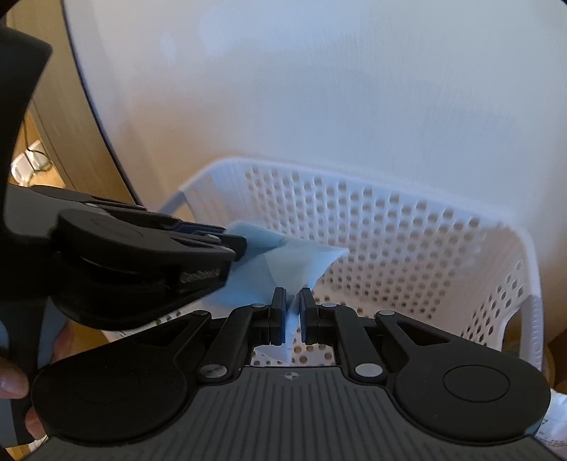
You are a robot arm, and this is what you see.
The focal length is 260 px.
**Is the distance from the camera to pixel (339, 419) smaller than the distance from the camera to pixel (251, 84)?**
yes

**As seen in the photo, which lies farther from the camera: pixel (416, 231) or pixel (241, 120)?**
I'd go with pixel (241, 120).

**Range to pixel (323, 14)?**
12.9 cm, roughly.

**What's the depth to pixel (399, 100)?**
14.7 cm from the camera.

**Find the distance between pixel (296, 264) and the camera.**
Roughly 15.7 cm from the viewpoint.

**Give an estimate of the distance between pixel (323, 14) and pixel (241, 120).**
Best guess: 13.1 cm.

